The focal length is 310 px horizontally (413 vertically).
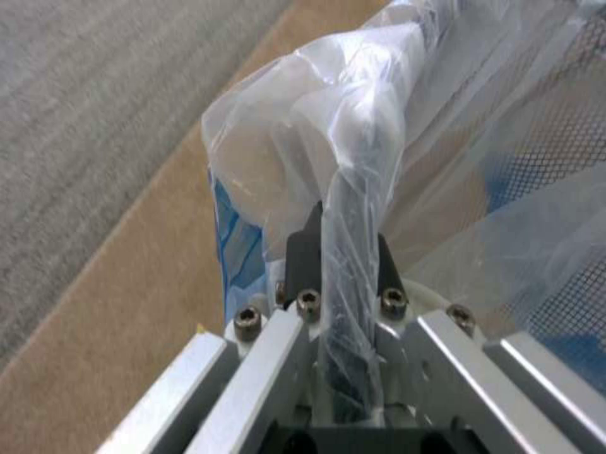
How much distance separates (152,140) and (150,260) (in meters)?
0.17

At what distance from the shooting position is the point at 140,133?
52.1 cm

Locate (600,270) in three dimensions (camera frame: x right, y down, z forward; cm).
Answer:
(16.9, 1.7, 17.2)

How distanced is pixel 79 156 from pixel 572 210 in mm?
598

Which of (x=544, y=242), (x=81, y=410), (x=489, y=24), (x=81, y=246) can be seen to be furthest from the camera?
(x=81, y=246)

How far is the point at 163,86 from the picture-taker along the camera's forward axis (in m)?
0.57

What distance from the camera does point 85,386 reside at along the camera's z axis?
36.0cm

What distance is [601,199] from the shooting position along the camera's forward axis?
172 millimetres

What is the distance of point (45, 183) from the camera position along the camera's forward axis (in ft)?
1.48

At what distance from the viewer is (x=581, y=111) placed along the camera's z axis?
0.17 m

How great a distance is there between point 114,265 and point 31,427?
0.16 m

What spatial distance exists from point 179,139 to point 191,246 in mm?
163

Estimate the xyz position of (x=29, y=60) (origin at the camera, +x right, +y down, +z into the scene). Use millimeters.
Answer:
(-472, -221, 526)

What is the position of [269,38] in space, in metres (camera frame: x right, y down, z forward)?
(-0.074, -0.326, 0.695)

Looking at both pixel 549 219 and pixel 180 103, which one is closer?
pixel 549 219

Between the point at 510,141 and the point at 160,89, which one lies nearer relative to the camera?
the point at 510,141

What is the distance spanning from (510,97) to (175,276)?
416 mm

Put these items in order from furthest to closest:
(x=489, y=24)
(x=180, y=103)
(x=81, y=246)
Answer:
1. (x=180, y=103)
2. (x=81, y=246)
3. (x=489, y=24)

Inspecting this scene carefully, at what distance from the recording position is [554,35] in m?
0.16

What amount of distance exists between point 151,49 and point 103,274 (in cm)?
36.4

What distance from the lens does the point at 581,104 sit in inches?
6.52

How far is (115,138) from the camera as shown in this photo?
0.51 m

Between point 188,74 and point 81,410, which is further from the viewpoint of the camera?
point 188,74
